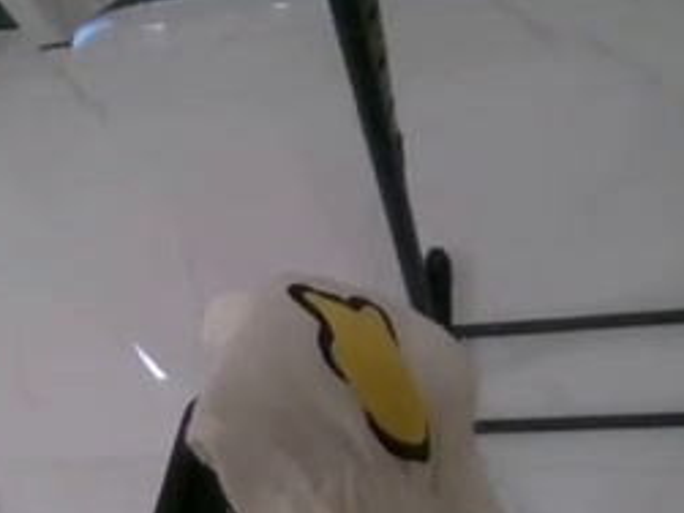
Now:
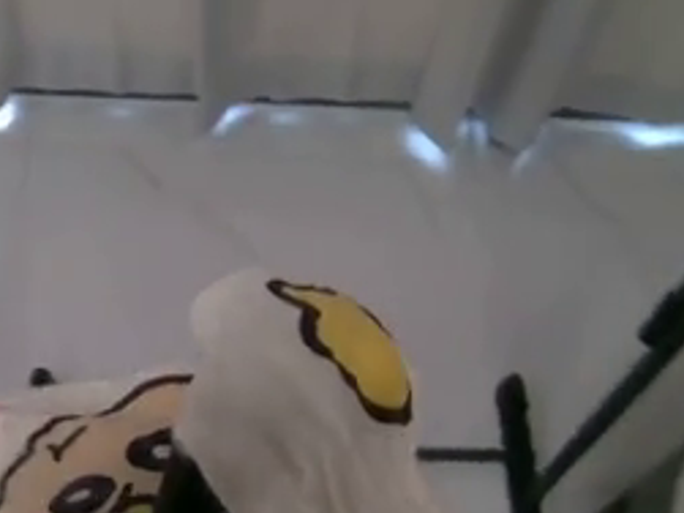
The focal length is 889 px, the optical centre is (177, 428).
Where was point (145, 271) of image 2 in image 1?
[539, 130]
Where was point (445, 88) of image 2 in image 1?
out of view
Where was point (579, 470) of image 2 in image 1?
out of view
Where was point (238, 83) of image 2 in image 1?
out of view
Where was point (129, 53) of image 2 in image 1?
out of view
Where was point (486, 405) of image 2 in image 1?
out of view
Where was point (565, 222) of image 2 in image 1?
out of view
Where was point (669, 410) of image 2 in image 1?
out of view
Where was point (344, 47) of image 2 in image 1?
out of view
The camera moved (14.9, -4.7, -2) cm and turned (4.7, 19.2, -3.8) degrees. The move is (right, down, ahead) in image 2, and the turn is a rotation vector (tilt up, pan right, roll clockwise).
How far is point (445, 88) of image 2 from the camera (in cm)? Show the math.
Same point in image 1: out of view, so can't triangulate
Depth ~ 148.4 cm
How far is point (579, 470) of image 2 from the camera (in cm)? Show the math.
Same point in image 1: out of view, so can't triangulate
Depth ~ 130.7 cm
